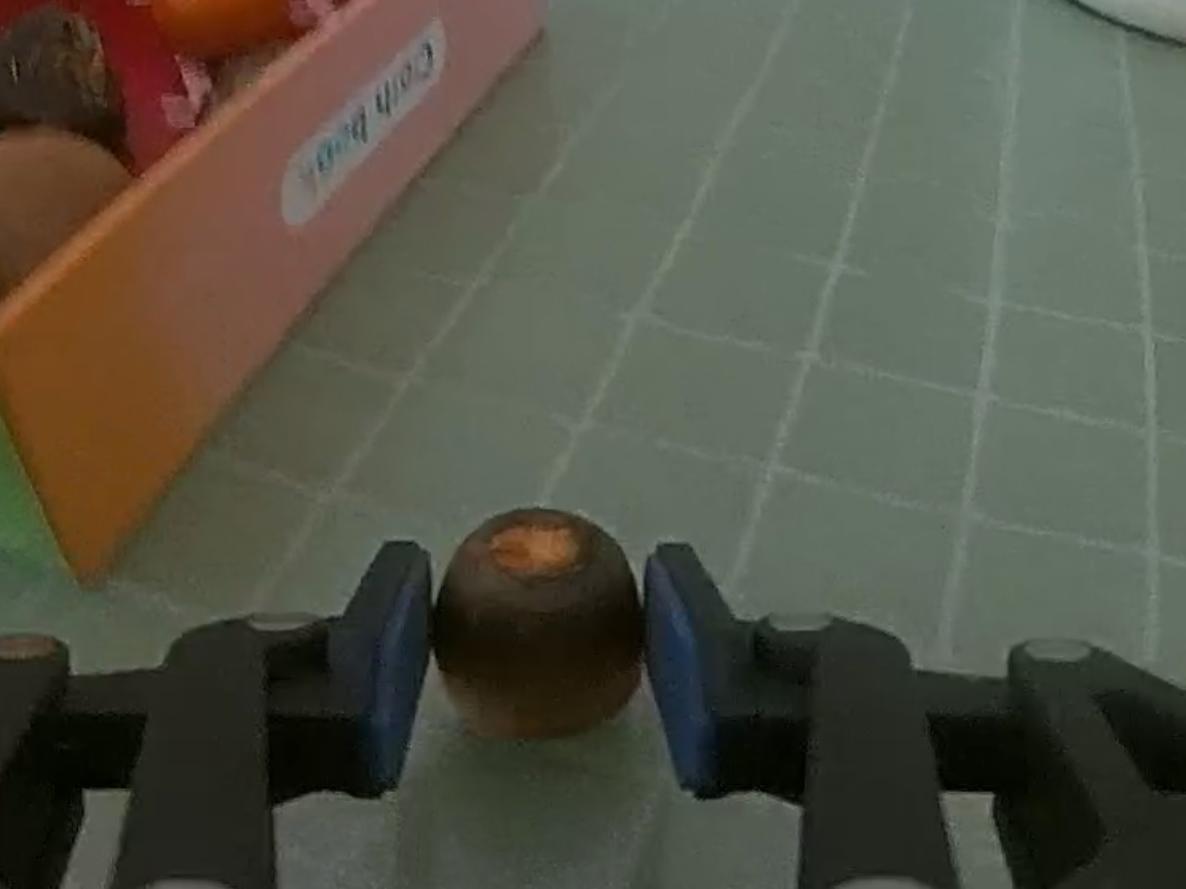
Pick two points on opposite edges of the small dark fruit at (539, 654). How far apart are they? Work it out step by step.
Physical span ~ 2.8 cm
Opposite edges: (539, 508), (539, 739)
Apparent span = 739 - 508 = 231 px
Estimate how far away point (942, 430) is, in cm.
22.2
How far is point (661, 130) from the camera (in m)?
0.32
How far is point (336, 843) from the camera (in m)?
0.16
